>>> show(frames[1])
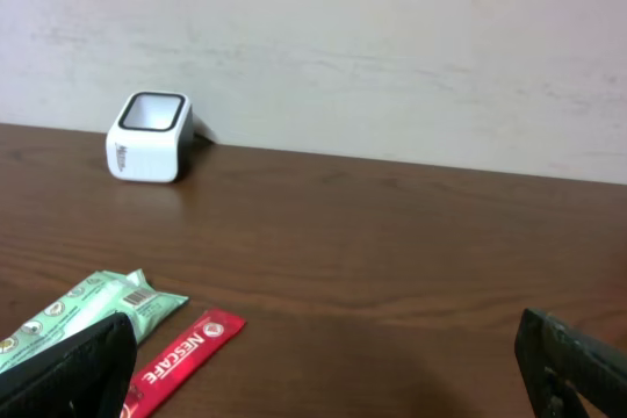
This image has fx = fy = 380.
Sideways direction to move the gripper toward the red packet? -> Left
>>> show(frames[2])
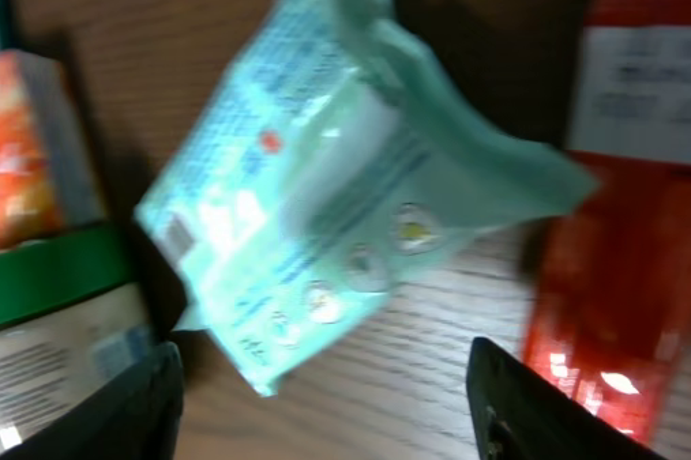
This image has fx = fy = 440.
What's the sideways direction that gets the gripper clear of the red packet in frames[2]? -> Left
